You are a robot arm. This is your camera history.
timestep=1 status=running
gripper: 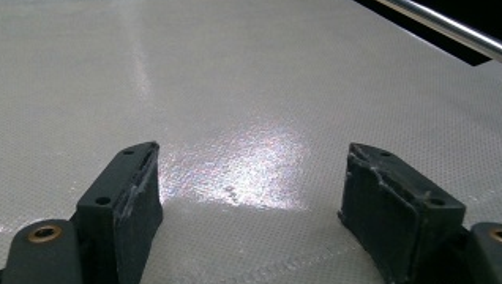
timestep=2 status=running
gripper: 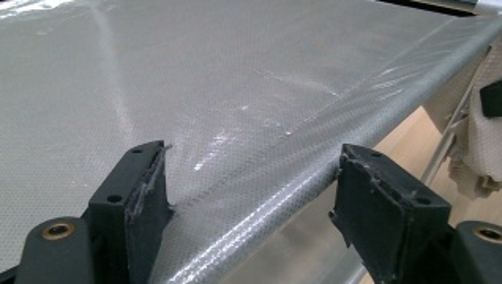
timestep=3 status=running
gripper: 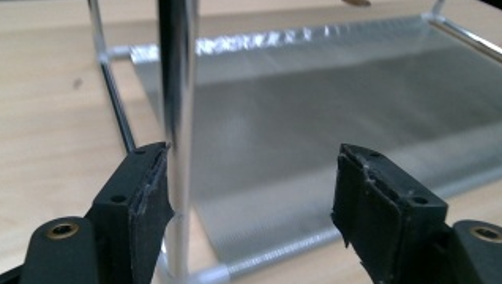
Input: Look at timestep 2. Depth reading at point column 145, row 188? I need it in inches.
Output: 3.2 in
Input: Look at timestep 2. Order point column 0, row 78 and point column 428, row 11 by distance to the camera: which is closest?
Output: point column 0, row 78
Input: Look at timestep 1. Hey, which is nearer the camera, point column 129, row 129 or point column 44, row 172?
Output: point column 44, row 172
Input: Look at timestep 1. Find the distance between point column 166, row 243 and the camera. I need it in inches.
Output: 4.0 in
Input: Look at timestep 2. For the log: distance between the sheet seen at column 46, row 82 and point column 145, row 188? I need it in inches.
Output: 7.0 in
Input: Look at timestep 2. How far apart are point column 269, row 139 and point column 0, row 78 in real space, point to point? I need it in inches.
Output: 7.3 in
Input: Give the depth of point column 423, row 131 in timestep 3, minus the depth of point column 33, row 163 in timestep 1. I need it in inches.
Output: 7.7 in
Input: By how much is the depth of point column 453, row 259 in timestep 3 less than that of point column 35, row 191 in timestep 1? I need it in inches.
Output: 2.2 in
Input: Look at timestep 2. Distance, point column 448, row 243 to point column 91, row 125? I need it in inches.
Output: 6.6 in
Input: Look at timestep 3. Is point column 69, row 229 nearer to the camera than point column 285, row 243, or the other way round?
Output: point column 69, row 229
